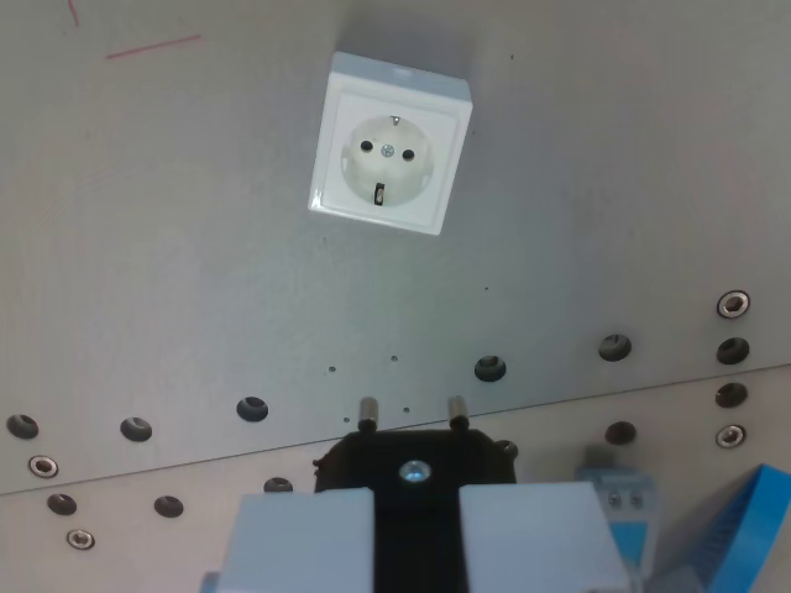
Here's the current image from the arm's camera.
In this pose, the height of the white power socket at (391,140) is 0.052 m.
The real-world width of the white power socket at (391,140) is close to 0.059 m.
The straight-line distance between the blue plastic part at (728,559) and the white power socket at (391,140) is 0.334 m.
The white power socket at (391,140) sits 0.330 m from the camera.
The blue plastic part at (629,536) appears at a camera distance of 0.435 m.
